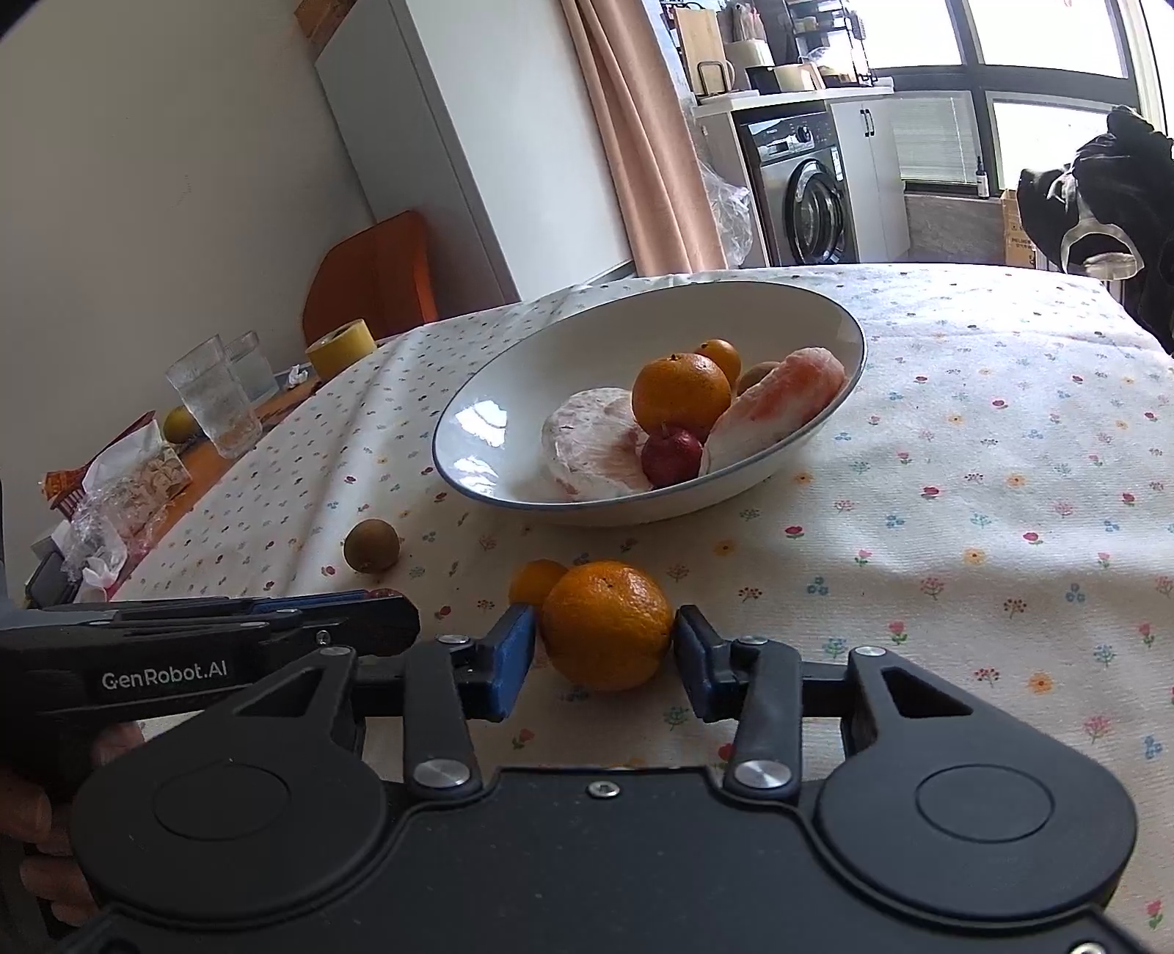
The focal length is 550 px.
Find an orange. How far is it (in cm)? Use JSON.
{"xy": [605, 617], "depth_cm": 12.7}
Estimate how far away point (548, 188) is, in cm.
100.8
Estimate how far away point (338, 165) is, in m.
1.153
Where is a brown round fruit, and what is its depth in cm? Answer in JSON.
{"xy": [373, 541], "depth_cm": 23.6}
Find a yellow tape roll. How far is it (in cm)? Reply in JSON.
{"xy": [352, 343], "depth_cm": 55.8}
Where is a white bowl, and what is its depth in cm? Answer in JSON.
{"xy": [486, 442], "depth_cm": 26.9}
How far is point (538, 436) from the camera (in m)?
0.289
